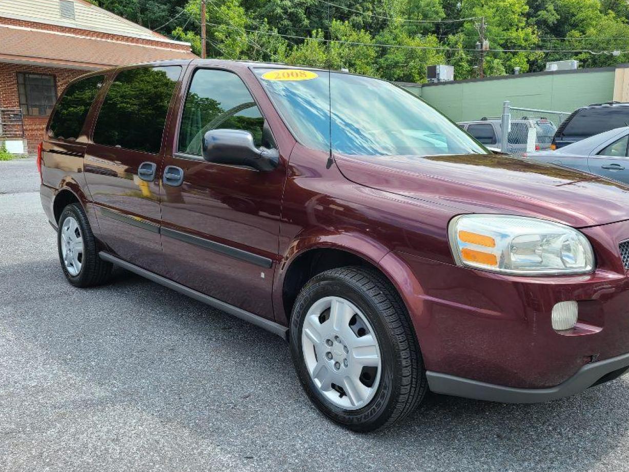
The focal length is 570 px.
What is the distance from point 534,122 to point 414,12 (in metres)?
54.1

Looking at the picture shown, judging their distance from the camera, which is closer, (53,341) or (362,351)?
(362,351)

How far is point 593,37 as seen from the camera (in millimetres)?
66242

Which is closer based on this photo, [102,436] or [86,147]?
[102,436]

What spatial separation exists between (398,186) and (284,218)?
2.11ft

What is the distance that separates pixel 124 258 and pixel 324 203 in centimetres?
221

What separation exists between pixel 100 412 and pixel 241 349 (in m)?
1.01

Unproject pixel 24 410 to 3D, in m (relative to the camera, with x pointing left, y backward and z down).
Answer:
(1.43, -2.89, 0.86)

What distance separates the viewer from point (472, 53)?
2414 inches

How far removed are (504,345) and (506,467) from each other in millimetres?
594

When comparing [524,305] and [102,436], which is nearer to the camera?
[524,305]

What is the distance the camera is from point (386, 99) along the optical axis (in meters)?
3.69

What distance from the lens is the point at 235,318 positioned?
422 centimetres

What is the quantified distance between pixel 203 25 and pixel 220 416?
1221 inches

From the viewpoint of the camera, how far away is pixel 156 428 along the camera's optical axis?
8.92 ft

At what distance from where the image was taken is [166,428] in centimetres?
271

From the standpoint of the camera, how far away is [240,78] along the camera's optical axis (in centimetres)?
340

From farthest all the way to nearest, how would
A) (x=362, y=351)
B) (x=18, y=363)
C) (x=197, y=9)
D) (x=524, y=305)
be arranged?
(x=197, y=9)
(x=18, y=363)
(x=362, y=351)
(x=524, y=305)

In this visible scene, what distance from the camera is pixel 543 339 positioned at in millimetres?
2134

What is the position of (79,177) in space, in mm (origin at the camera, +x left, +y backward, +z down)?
(1897, -4716, -472)

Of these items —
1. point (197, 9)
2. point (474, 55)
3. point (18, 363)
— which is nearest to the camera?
point (18, 363)

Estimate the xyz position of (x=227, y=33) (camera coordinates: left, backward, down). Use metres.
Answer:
(6.08, -40.70, -14.26)

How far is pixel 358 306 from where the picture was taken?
2554mm
